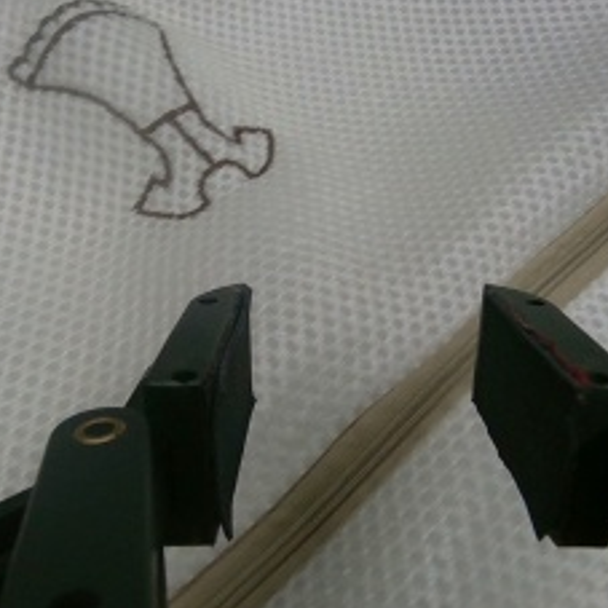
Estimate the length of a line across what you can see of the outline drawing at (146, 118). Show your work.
Real size ≈ 7.3 cm
Edges: (41, 20), (209, 177)
Size in the image = √((209 − 41)² + (177 − 20)²) = 230 px
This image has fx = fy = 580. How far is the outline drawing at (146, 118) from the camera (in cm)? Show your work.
Distance from the camera = focal length × real size ÷ size in the image = 580 × 7.3 ÷ 230 = 18.4 cm
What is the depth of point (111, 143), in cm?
17.9
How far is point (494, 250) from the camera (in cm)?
16.9
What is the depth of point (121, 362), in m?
0.155
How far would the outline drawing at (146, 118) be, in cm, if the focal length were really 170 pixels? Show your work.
Distance from the camera = focal length × real size ÷ size in the image = 170 × 7.3 ÷ 230 = 5.4 cm
